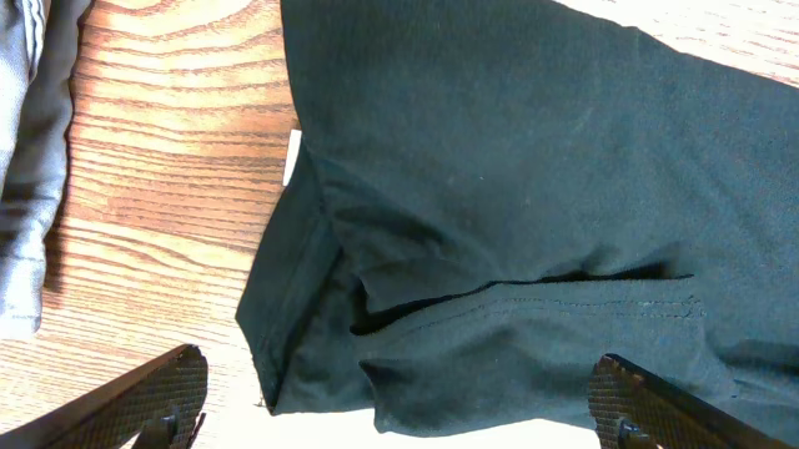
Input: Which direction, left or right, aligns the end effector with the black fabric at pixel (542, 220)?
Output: Right, as far as I can tell.
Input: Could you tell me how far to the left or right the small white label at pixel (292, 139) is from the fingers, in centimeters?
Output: Roughly 4.8 centimeters to the left.
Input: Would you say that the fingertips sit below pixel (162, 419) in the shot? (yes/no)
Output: No.
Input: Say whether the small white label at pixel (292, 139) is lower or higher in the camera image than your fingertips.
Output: In the camera image, the small white label at pixel (292, 139) appears higher than the fingertips.
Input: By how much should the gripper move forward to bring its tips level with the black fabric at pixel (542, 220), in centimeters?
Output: Close to 9.6 centimeters.
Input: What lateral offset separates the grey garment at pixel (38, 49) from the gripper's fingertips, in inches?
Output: 4.9 inches to the left or so.
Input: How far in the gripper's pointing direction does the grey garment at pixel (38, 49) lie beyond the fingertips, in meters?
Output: 0.078 meters more.
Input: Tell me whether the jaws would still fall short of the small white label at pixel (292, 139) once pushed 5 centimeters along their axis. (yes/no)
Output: yes
